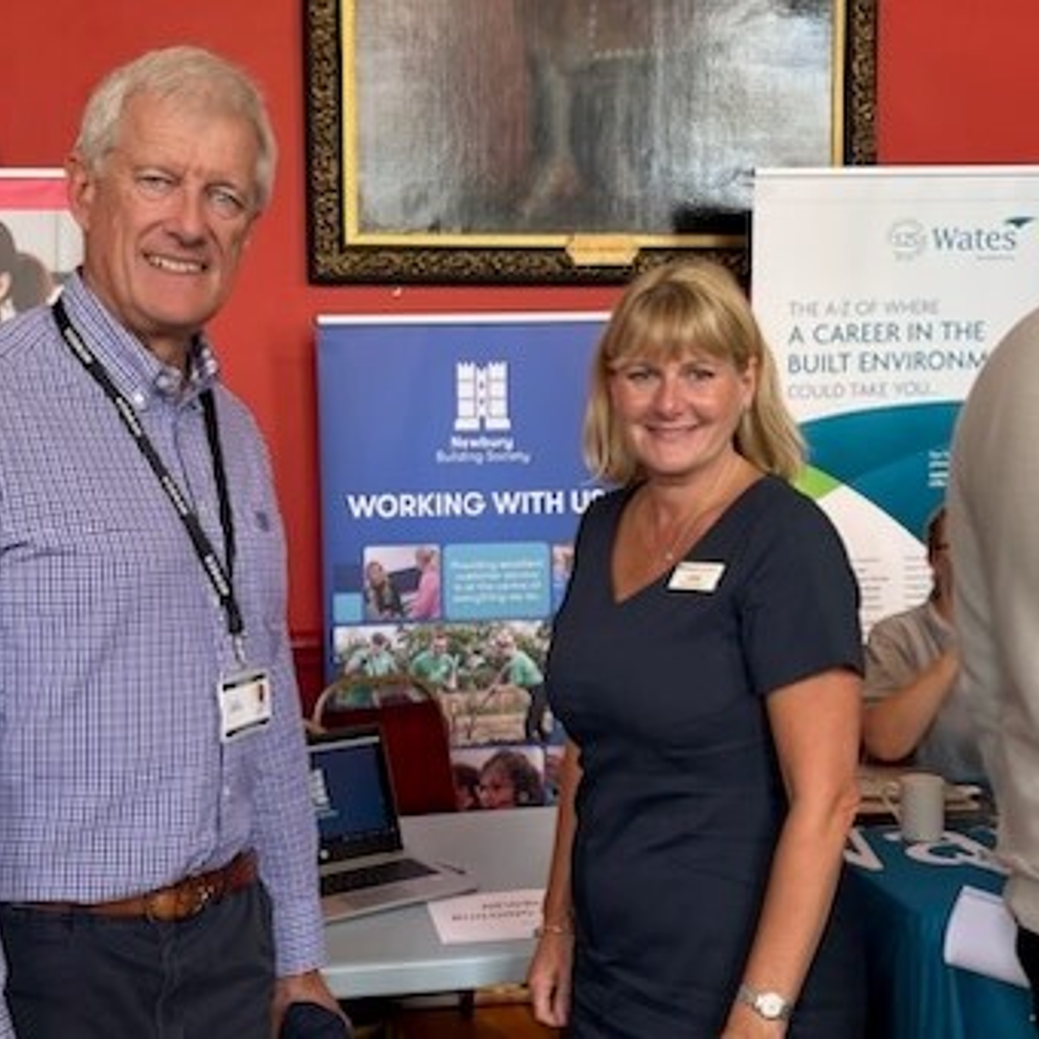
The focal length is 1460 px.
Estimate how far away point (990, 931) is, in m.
1.738
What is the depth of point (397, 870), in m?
2.176
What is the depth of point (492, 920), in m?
2.037
